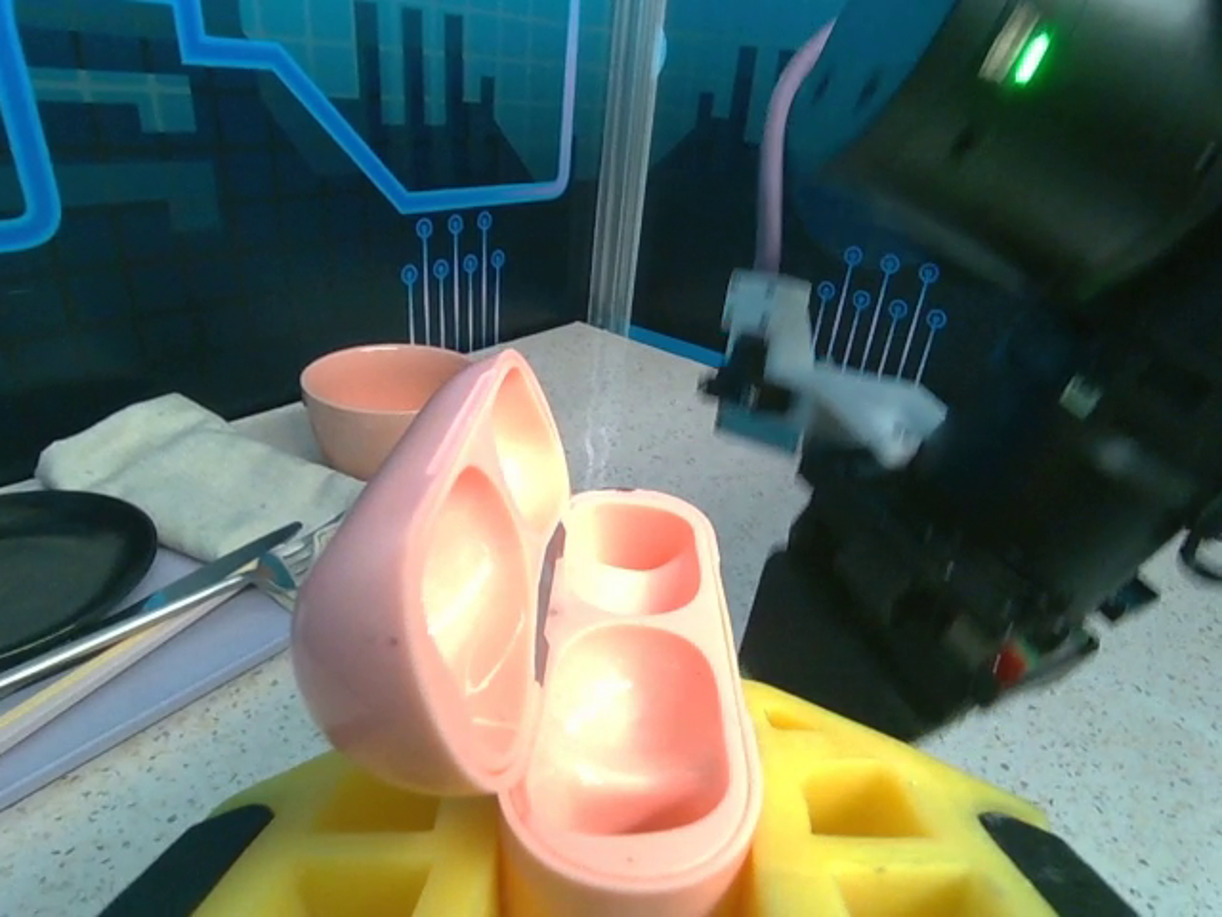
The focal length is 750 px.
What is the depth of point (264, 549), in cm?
40.5
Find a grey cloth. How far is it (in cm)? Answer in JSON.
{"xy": [214, 488], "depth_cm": 43.9}
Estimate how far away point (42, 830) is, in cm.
27.1
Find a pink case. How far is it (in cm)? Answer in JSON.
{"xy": [621, 763], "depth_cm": 6.4}
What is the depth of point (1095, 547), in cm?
15.9
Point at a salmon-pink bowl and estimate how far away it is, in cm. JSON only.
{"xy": [363, 392], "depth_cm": 51.5}
